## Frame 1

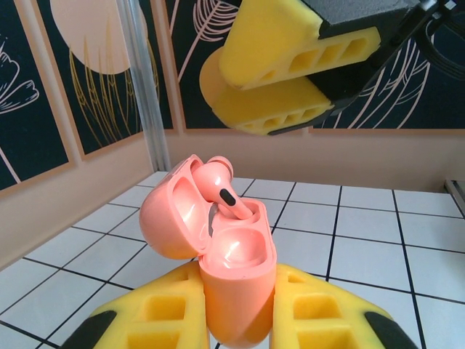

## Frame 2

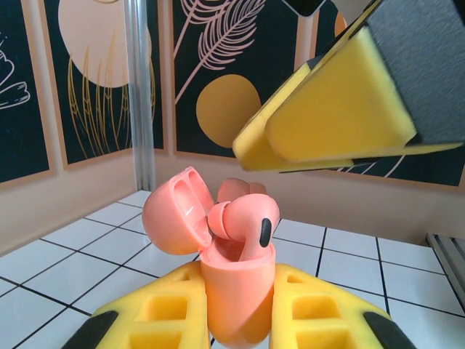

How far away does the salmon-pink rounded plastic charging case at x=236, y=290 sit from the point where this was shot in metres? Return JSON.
{"result_m": 0.072}
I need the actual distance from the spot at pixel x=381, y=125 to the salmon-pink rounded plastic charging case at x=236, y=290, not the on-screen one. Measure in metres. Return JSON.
{"result_m": 0.057}
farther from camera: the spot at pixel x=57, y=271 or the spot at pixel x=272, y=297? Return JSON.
{"result": "spot at pixel x=57, y=271"}
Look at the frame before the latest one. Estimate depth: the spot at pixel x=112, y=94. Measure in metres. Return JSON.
{"result_m": 0.716}
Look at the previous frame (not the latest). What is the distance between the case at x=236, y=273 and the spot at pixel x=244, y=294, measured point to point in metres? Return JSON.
{"result_m": 0.005}
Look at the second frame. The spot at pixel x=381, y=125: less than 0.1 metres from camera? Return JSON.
{"result": true}
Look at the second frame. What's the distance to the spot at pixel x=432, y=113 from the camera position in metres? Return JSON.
{"result_m": 0.078}
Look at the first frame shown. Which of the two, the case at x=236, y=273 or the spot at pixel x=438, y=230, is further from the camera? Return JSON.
{"result": "spot at pixel x=438, y=230"}
